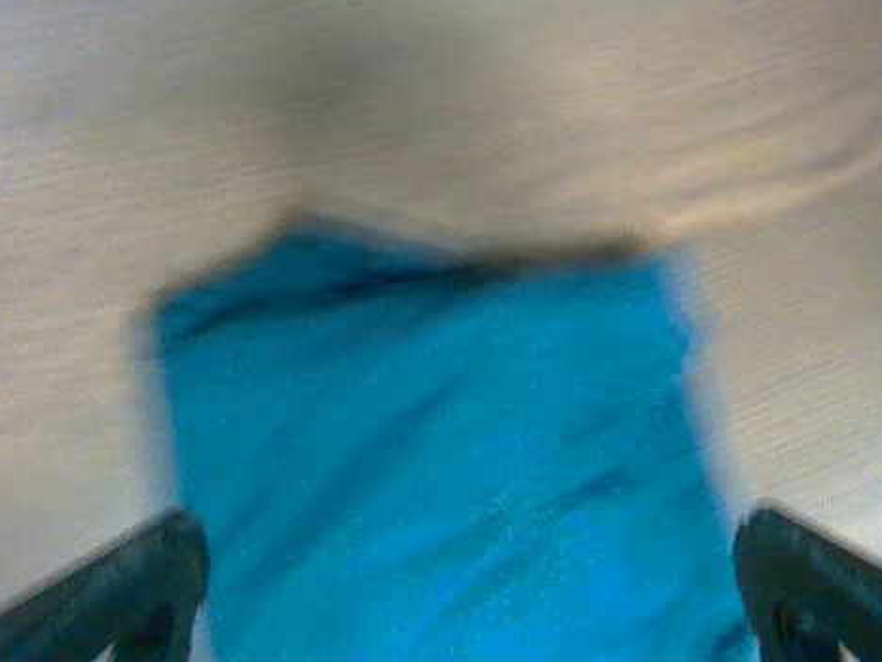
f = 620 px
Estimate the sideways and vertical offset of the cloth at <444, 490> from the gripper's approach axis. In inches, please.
0.5 to the left; 5.1 down
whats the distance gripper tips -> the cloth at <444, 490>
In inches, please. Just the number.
8.1
